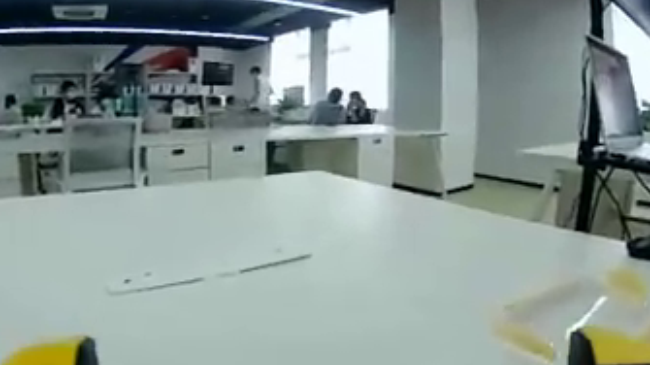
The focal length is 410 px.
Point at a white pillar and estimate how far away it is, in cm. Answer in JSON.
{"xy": [433, 6], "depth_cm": 433.1}
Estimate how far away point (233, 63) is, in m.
6.061
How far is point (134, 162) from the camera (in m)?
2.092
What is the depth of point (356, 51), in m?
6.186
